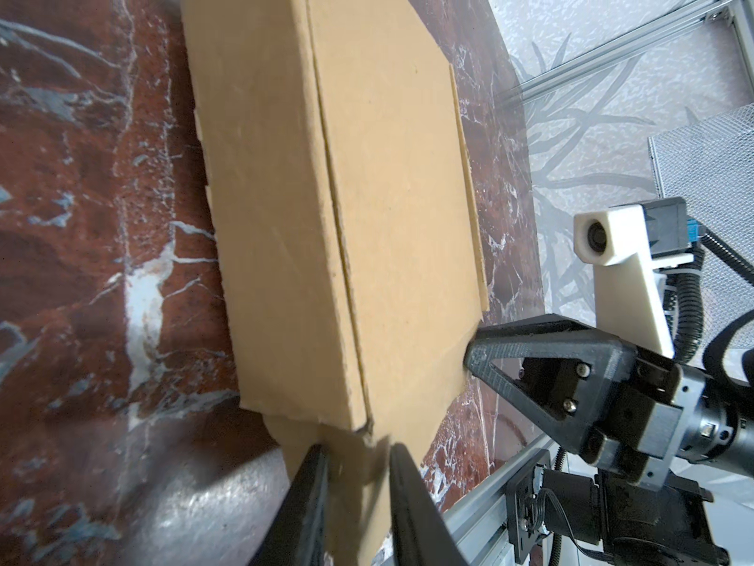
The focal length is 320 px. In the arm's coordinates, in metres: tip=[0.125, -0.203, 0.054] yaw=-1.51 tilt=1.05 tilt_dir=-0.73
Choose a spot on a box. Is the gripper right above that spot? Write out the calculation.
Box: pixel (340, 195)
Where the gripper would land: (356, 465)
Offset right in the picture ~ -0.019 m
Offset up in the picture ~ 0.070 m
Picture right, in the arm's axes = (cos(yaw), sin(yaw)) = (cos(-1.51), sin(-1.51)) = (0.061, -0.998)
Picture up, in the arm's axes = (-sin(yaw), cos(yaw)) = (0.998, 0.061)
Move = offset right * picture right + offset up * picture up = -0.019 * (0.061, -0.998) + 0.070 * (0.998, 0.061) = (0.069, 0.023) m
New position = tip + move = (0.125, -0.203) + (0.069, 0.023) = (0.194, -0.180) m
Distance to move = sqrt(0.069**2 + 0.023**2) = 0.073 m
Lined up (within 0.02 m)? 0.073 >= 0.02, so no
